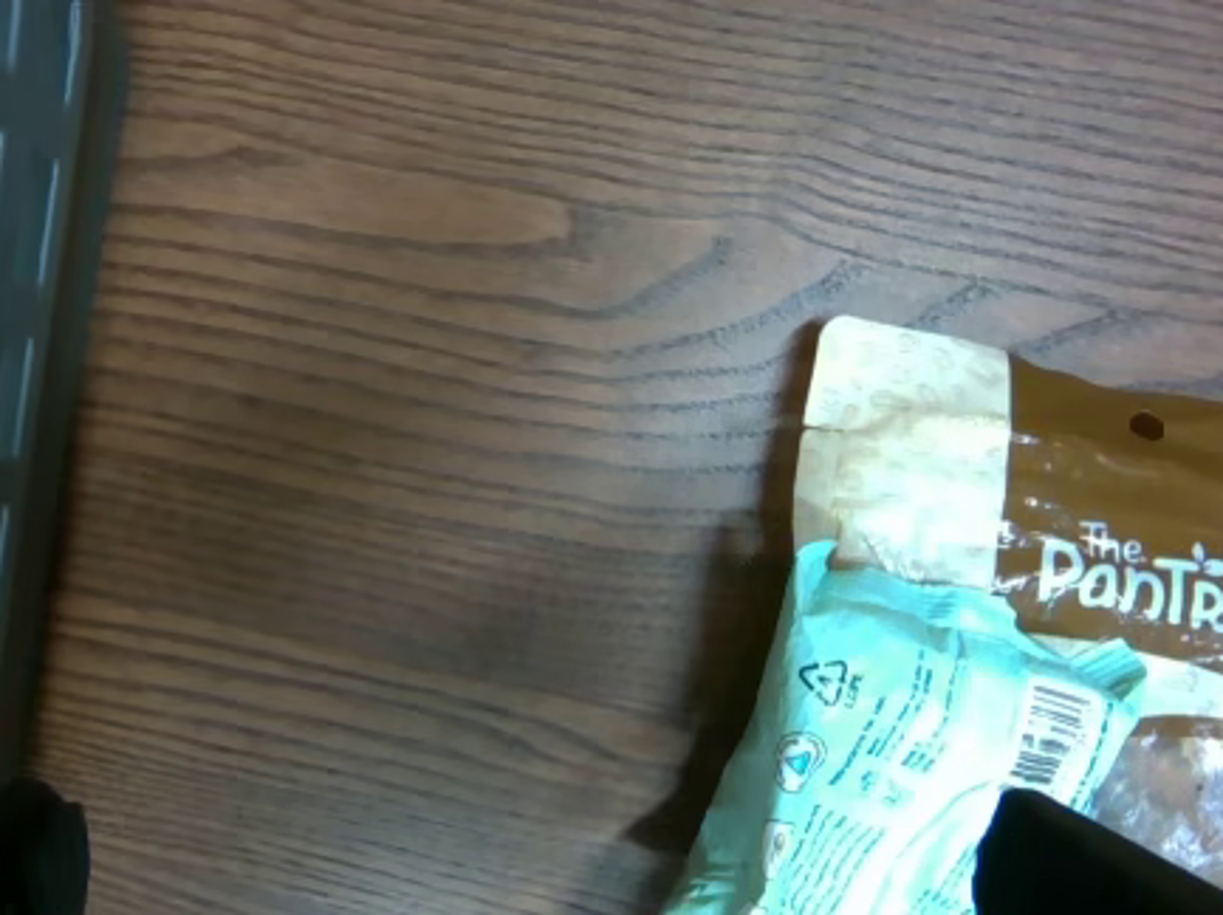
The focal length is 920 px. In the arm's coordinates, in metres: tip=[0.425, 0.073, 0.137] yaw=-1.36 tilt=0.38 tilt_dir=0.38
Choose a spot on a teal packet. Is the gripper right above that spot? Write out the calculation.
Teal packet: at (919, 710)
Going straight down, the gripper lands at: (545, 595)
Gap right in the picture ≈ 0.075 m
Gap up in the picture ≈ -0.012 m
Picture right, in the arm's axes = (cos(yaw), sin(yaw)) = (cos(-1.36), sin(-1.36)) = (0.209, -0.978)
Picture up, in the arm's axes = (-sin(yaw), cos(yaw)) = (0.978, 0.209)
Move = gap right × picture right + gap up × picture up = 0.075 × (0.209, -0.978) + (-0.012) × (0.978, 0.209) = (0.004, -0.076) m
Target = tip + move = (0.425, 0.073) + (0.004, -0.076) = (0.429, -0.003) m
Length of the move = √(0.004² + (-0.076)²) = 0.076 m
Lined up (within 0.02 m)? 0.076 ≥ 0.02, so no
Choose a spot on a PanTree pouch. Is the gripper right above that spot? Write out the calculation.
PanTree pouch: at (1176, 523)
Going straight down, the gripper lands at: (545, 595)
Gap right in the picture ≈ 0.136 m
Gap up in the picture ≈ 0.023 m
Picture right, in the arm's axes = (cos(yaw), sin(yaw)) = (cos(-1.36), sin(-1.36)) = (0.209, -0.978)
Picture up, in the arm's axes = (-sin(yaw), cos(yaw)) = (0.978, 0.209)
Move = gap right × picture right + gap up × picture up = 0.136 × (0.209, -0.978) + 0.023 × (0.978, 0.209) = (0.051, -0.128) m
Target = tip + move = (0.425, 0.073) + (0.051, -0.128) = (0.476, -0.055) m
Length of the move = √(0.051² + (-0.128)²) = 0.138 m
Lined up (within 0.02 m)? 0.138 ≥ 0.02, so no
